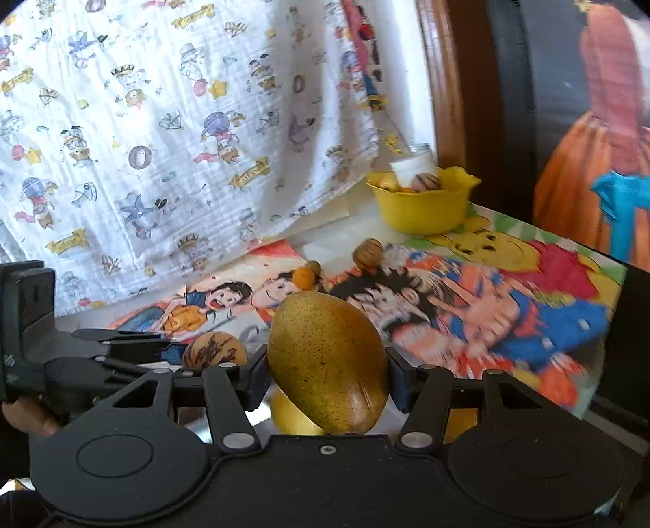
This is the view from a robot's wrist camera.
Which is nearer to the camera, would you say: the white patterned blanket seen at x=163, y=142 or the speckled olive-green pear-like fruit seen at x=327, y=362? Tell me briefly.
The speckled olive-green pear-like fruit is nearer the lens.
Which is nearer to the camera, would you say: the surface at x=281, y=91 or the surface at x=89, y=333? Tell me briefly.
The surface at x=89, y=333 is nearer the lens.
Which is nearer to the camera, would you say: the surface at x=105, y=372 or the surface at x=208, y=191? Tell me briefly.
The surface at x=105, y=372 is nearer the lens.
Which is nearer to the camera, would you say: the surface at x=544, y=82 or the surface at x=499, y=68? Tell me briefly.
The surface at x=544, y=82 is nearer the lens.
Calculate the distance from the speckled olive-green pear-like fruit seen at x=327, y=362 to the white patterned blanket seen at x=163, y=142. Roughly is fine. Tell me briefly.
My estimate is 403 mm.
What's the z-distance of the surface at x=231, y=121 from the camera? Roughly is fine. Tell me briefly.
It's roughly 393 mm from the lens.
